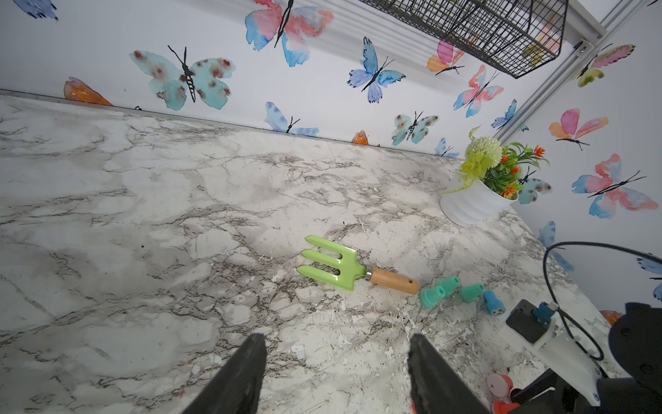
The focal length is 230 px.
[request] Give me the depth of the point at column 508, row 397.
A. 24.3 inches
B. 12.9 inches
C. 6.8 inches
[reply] B
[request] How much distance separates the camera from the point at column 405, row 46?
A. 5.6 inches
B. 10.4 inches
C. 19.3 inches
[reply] C
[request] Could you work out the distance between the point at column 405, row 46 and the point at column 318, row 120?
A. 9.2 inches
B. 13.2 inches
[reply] A
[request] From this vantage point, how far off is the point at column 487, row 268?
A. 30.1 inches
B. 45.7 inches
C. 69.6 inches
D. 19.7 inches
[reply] D
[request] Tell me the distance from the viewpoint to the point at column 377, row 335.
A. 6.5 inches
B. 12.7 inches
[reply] B
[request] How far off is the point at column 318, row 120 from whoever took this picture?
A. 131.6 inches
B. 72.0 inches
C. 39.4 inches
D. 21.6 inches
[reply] D
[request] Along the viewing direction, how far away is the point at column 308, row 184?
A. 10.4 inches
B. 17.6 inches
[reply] B
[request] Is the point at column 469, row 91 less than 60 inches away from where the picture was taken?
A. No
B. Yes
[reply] B
